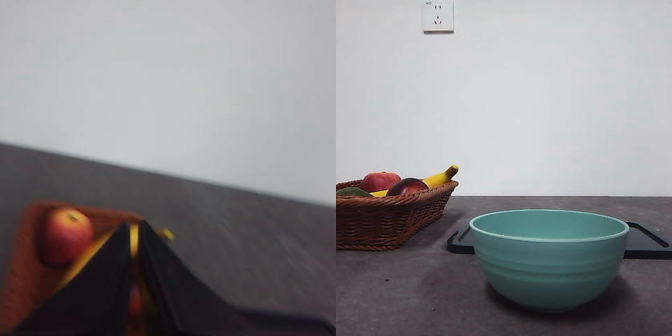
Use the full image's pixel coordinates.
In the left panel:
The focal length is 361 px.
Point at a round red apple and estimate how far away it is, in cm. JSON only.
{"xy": [65, 235], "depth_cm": 47.5}
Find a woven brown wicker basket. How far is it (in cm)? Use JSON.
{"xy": [20, 271], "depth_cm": 42.2}
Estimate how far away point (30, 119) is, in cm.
76.0
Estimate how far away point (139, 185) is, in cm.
79.2
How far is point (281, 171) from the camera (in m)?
0.924
